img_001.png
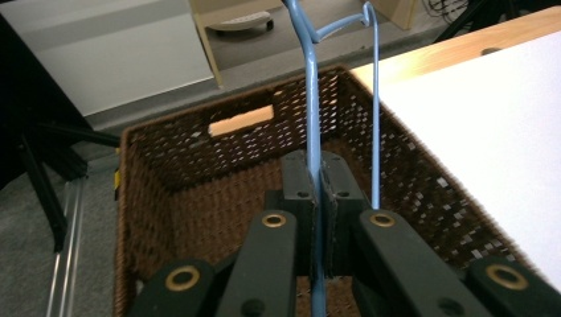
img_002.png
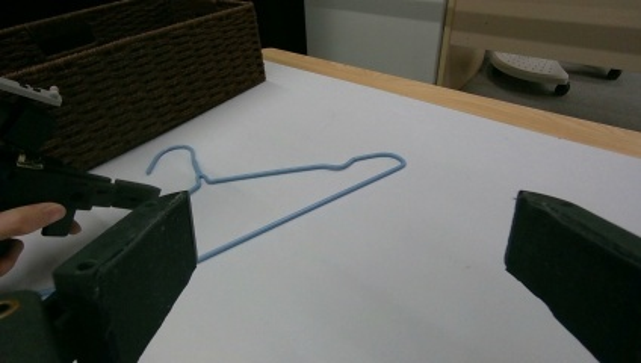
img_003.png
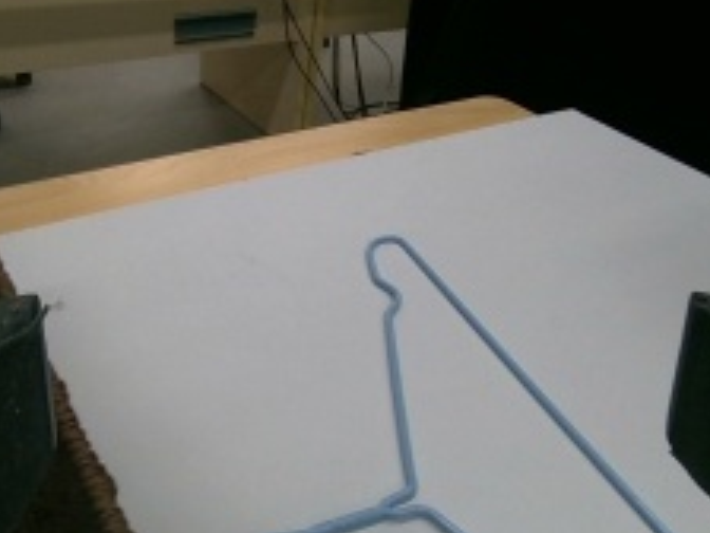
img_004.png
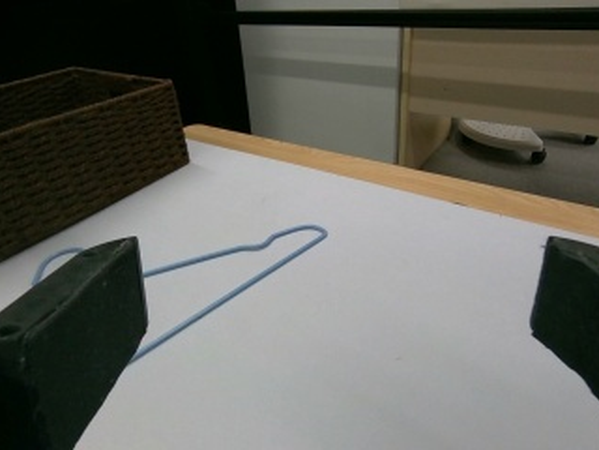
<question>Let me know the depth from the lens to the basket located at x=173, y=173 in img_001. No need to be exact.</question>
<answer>0.37 metres.</answer>
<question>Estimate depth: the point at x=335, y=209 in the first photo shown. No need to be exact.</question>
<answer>0.08 metres or so.</answer>
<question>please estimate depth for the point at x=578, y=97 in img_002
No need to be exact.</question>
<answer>The camera is 1.53 metres from the point at x=578, y=97 in img_002.</answer>
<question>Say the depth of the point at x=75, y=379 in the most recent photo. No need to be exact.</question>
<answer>The point at x=75, y=379 in the most recent photo sits about 0.07 metres away.</answer>
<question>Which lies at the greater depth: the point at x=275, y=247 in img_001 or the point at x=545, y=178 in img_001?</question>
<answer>the point at x=545, y=178 in img_001</answer>
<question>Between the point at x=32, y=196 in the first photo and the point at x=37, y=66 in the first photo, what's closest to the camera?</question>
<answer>The nearer one is the point at x=37, y=66 in the first photo.</answer>
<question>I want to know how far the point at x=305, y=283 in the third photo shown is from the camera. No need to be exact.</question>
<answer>The camera is 0.43 metres from the point at x=305, y=283 in the third photo shown.</answer>
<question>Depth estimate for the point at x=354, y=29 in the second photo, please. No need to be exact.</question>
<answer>Estimated at 1.58 metres.</answer>
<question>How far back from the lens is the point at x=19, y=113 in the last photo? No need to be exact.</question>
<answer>The depth is 0.63 metres.</answer>
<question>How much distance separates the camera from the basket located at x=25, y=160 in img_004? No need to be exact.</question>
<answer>0.42 metres from the camera.</answer>
